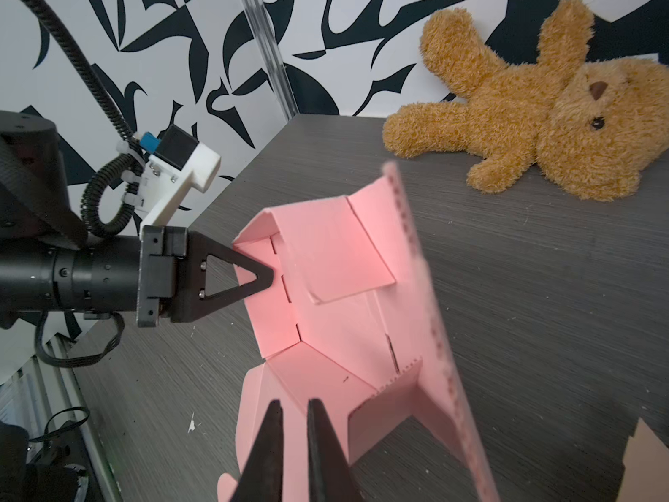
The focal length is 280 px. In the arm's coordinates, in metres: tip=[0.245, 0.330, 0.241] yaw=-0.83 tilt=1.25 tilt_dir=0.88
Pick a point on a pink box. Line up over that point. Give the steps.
Pink box: at (326, 267)
Going straight down, the gripper lands at: (391, 488)
Offset right in the picture: about 0.018 m, after correcting for the viewing angle (in raw pixels, the point is left of the landing spot)
Offset up in the picture: about 0.045 m
Picture right, in the arm's axes = (cos(yaw), sin(yaw)) = (cos(-0.83), sin(-0.83)) = (0.675, -0.738)
Picture up, in the arm's axes = (-sin(yaw), cos(yaw)) = (0.738, 0.675)
Move = offset right * picture right + offset up * picture up = 0.018 * (0.675, -0.738) + 0.045 * (0.738, 0.675) = (0.045, 0.017) m
Target = tip + move = (0.245, 0.330) + (0.045, 0.017) = (0.290, 0.347) m
Distance to move = sqrt(0.045^2 + 0.017^2) = 0.048 m
Lined up to begin with (within 0.02 m)? 0.048 >= 0.02, so no
